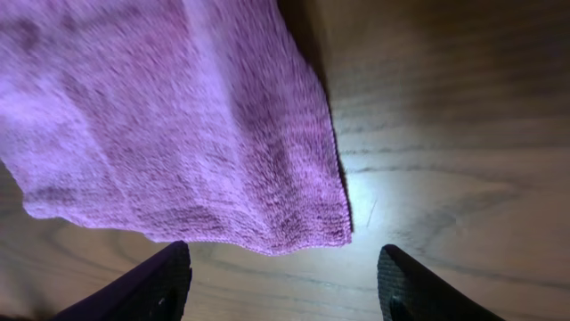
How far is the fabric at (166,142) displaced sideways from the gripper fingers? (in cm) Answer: Left: 6.9 centimetres.
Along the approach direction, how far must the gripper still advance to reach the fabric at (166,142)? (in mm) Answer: 88 millimetres.
